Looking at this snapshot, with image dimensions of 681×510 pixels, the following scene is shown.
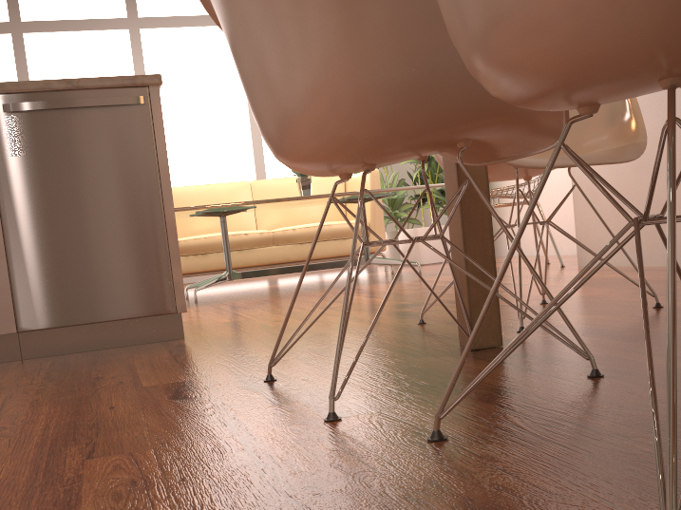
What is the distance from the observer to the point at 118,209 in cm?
282

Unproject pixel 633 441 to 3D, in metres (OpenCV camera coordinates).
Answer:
(0.36, 0.23, 1.02)

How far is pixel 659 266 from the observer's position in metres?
3.96

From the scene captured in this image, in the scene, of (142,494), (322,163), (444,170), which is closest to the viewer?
(142,494)

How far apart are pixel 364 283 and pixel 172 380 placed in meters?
3.28

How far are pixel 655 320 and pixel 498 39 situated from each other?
4.67ft

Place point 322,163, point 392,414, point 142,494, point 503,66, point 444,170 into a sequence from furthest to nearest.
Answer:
point 444,170 → point 322,163 → point 392,414 → point 142,494 → point 503,66

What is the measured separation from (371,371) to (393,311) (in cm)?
136

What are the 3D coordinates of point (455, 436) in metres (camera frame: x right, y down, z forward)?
(0.16, 0.25, 1.14)

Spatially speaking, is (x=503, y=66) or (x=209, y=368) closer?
(x=503, y=66)

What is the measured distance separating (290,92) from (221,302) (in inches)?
135

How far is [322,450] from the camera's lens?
113cm

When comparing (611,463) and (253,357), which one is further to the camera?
(253,357)

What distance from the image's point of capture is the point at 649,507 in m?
0.79

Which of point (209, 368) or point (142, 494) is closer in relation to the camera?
point (142, 494)

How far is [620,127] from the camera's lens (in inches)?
96.4

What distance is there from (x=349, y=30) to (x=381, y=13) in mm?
56

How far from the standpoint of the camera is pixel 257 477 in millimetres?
1032

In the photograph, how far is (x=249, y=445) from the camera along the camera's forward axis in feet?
3.95

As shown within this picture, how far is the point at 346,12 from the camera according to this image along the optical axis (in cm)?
134

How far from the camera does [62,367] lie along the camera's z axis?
2429 mm

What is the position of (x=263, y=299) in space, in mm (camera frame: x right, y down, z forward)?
(-425, 248, 4615)

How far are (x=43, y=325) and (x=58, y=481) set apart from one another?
1.74 m
